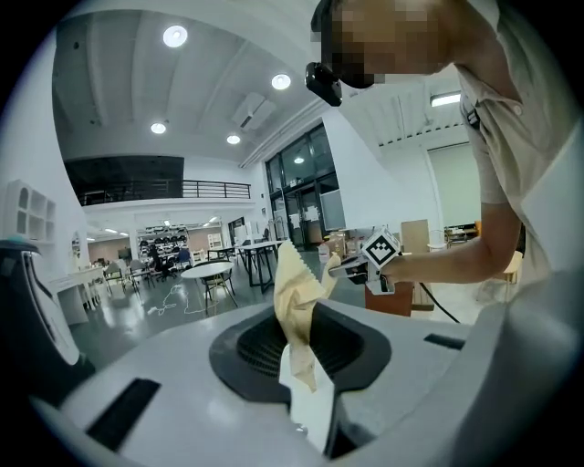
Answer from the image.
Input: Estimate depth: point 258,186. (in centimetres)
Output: 656 cm.
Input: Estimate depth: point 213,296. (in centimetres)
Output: 200 cm.
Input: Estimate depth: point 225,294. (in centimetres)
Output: 211 cm.
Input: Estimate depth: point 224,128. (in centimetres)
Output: 482 cm.
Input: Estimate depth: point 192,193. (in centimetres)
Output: 518 cm.
